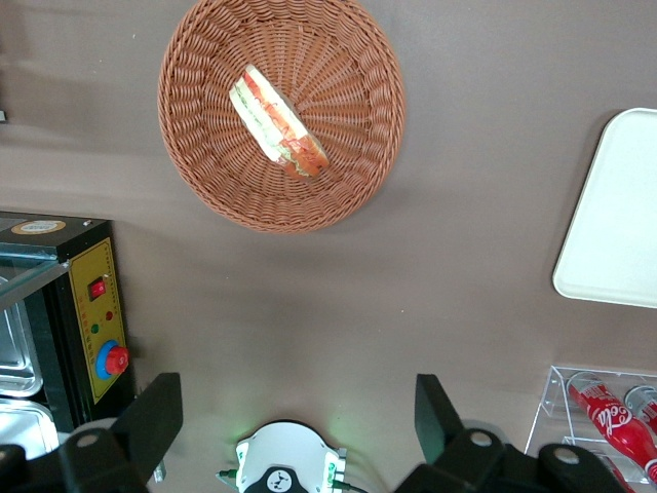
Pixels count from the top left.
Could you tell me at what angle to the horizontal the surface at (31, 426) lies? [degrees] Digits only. 1
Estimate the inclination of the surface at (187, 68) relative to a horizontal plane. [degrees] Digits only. 63
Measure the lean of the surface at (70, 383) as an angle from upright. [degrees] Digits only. 68
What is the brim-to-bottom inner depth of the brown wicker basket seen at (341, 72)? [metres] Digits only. 0.045
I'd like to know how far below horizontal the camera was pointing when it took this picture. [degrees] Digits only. 69
